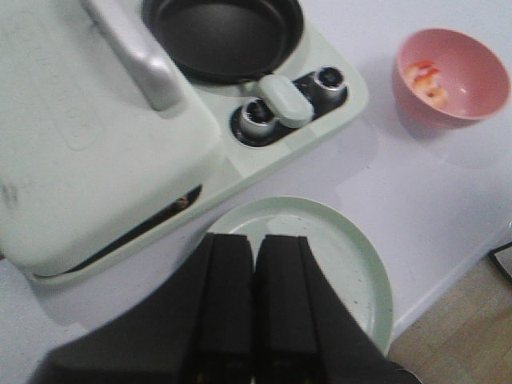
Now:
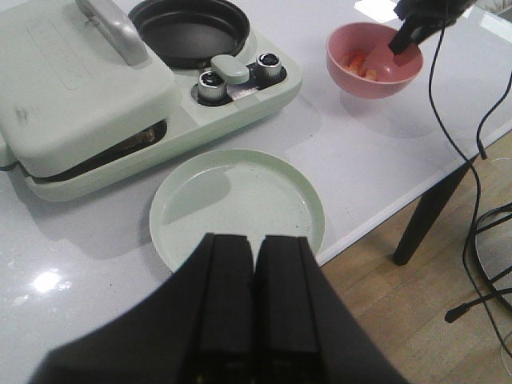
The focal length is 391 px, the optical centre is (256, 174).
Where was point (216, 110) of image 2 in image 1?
[263, 153]
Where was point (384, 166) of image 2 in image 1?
[455, 214]
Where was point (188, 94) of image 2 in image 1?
[226, 125]
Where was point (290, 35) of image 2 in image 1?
[337, 11]
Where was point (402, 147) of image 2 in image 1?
[475, 186]
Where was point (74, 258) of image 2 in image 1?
hidden
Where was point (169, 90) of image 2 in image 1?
[212, 150]
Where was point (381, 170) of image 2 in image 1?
[452, 220]
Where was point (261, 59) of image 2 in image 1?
[319, 76]
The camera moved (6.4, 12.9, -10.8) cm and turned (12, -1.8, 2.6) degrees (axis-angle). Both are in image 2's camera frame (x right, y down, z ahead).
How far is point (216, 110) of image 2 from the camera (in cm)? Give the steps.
Match in image 1: (263, 153)
Lens distortion: small
Corrected for the turn = (263, 153) rotated by (-12, 1.8, -2.6) degrees = (276, 235)
Shift in y = 235 - 110 = 125 px
Pixels from centre = 235 - 174 = 61 px
Depth = (focal length × move down - pixels from centre × move ahead) / shift = (391 × 12.9 - 61 × (-10.8)) / 125 = (5043.9 - (-658.8)) / 125 = 5702.7 / 125 = 45.6 cm
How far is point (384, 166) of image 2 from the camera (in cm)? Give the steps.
Match in image 1: (455, 214)
Lens distortion: small
Corrected for the turn = (455, 214) rotated by (-12, 1.8, -2.6) degrees = (483, 291)
Shift in y = 291 - 166 = 125 px
Pixels from centre = 291 - 174 = 117 px
Depth = (focal length × move down - pixels from centre × move ahead) / shift = (391 × 12.9 - 117 × (-10.8)) / 125 = (5043.9 - (-1263.6)) / 125 = 6307.5 / 125 = 50.5 cm
